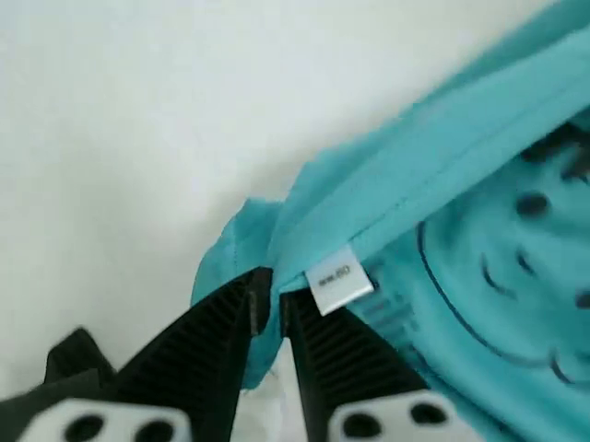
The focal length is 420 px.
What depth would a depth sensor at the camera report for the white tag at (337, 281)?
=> About 11.2 cm from the camera.
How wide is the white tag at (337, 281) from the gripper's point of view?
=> Somewhere near 1.5 cm.
